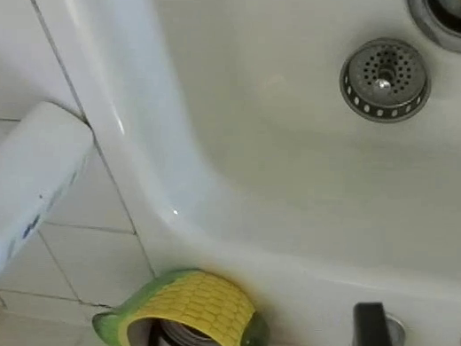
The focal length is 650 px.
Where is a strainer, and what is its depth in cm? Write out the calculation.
Position in the image: (383, 80)
Endpoints: (343, 97), (424, 66)
Size in pixels = √((424 − 343)² + (97 − 66)²) = 87 px
Real size ≈ 7.7 cm
Depth = focal length × real size / size in pixels = 650 × 7.7 / 87 = 57.5 cm
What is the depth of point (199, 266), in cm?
57.0
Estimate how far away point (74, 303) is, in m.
0.685
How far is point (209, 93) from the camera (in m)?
0.569
